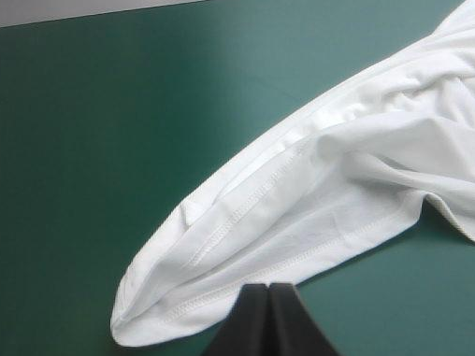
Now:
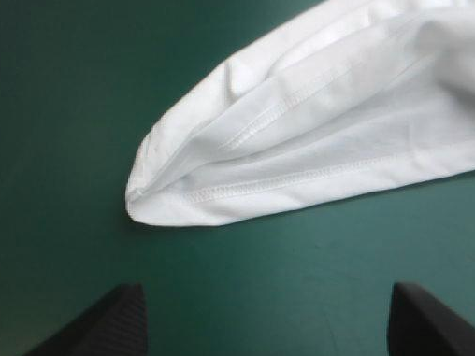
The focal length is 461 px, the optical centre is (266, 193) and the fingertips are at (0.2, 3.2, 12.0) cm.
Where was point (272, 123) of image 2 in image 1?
[223, 239]
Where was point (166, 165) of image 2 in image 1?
[140, 291]
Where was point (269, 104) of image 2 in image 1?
[218, 224]
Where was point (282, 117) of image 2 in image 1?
[230, 232]
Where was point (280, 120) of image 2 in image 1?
[229, 235]
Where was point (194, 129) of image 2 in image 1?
[159, 258]
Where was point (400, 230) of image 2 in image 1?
[348, 298]
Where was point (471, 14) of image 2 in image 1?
[352, 124]
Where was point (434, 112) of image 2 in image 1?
[351, 202]
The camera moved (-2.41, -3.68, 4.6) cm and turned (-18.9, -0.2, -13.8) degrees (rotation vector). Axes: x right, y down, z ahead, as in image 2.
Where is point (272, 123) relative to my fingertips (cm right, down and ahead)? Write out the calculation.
In image 1: (223, 239)
Lens distortion: small
With the camera's turn undone = (223, 239) rotated by (18.9, 0.2, 13.8) degrees = (232, 74)
Shift in y = 74 - 123 = -49 px
Pixels from centre = 74 - 193 = -119 px
Depth = (focal length · move down - pixels from centre · move ahead) / shift = (461 · (-3.68) - (-119) · 4.6) / (-49) = (-1696.48 - (-547.4)) / (-49) = -1149.08 / (-49) = 23.5 cm
Right of the camera = (x - centre x) · depth / focal length = (272 - 266) · 23.5 / 461 = 0.3 cm
Down from the camera = (y - centre y) · depth / focal length = (123 - 193) · 23.5 / 461 = -3.6 cm
From the fingertips = (right, down, depth) - fingertips = (0.3, -3.6, 23.5) - (0.2, 3.2, 12.0) = (0.1, -6.8, 11.5) cm
Between the fingers? no
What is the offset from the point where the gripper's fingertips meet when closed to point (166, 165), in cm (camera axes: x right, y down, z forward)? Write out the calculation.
In image 1: (140, 291)
Lens distortion: small
With the camera's turn undone = (140, 291) rotated by (18.9, 0.2, 13.8) degrees = (141, 106)
Shift in y = 106 - 165 = -59 px
Pixels from centre = 106 - 193 = -87 px
Depth = (focal length · move down - pixels from centre · move ahead) / shift = (461 · (-3.68) - (-87) · 4.6) / (-59) = (-1696.48 - (-400.2)) / (-59) = -1296.28 / (-59) = 22.0 cm
Right of the camera = (x - centre x) · depth / focal length = (166 - 266) · 22.0 / 461 = -4.8 cm
Down from the camera = (y - centre y) · depth / focal length = (165 - 193) · 22.0 / 461 = -1.3 cm
From the fingertips = (right, down, depth) - fingertips = (-4.8, -1.3, 22.0) - (0.2, 3.2, 12.0) = (-5.0, -4.5, 10.0) cm
Between the fingers? no
